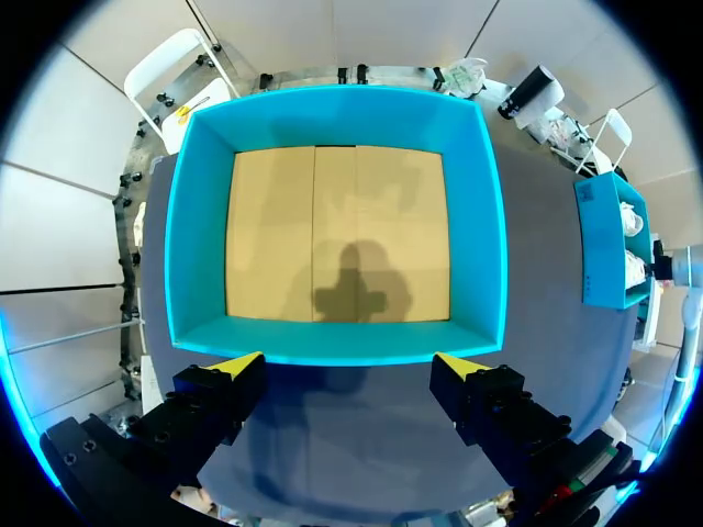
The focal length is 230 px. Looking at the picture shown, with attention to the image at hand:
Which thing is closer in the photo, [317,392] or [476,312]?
[476,312]

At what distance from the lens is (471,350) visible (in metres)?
0.203

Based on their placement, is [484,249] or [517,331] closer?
[484,249]

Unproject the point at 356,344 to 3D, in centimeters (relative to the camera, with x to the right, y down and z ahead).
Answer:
(0.7, 8.1, 24.2)

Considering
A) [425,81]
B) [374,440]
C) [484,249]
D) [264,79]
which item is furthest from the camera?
[425,81]

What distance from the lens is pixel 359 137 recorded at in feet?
1.032

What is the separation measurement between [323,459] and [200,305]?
36.6 centimetres

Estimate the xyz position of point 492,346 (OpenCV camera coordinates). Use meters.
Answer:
(0.151, 0.082, 0.203)

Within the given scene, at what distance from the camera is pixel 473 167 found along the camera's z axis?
0.242 metres

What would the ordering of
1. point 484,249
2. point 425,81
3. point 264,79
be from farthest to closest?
point 425,81
point 264,79
point 484,249

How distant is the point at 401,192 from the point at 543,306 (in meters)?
0.369

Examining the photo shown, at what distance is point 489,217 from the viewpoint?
0.223 meters

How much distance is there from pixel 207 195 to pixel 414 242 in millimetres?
313

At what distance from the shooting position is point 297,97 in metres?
0.214

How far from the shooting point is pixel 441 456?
34.2cm

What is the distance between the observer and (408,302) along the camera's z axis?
33.7cm

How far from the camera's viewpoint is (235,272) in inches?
13.28

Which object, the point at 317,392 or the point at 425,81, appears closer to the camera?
the point at 317,392

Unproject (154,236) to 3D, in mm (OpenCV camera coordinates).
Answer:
(-399, -66, 346)

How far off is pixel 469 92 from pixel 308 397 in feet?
5.965

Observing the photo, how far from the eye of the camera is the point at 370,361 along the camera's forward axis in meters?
0.202

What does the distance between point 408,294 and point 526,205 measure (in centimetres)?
30.6

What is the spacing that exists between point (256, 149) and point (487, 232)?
1.211 ft
